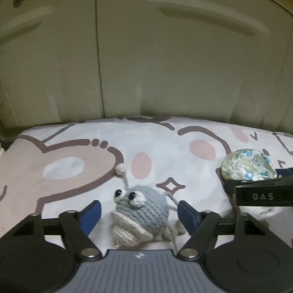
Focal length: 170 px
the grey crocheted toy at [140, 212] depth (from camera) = 13.1 centimetres
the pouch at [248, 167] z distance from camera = 20.7 centimetres
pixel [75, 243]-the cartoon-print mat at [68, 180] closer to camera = Pixel [75, 243]
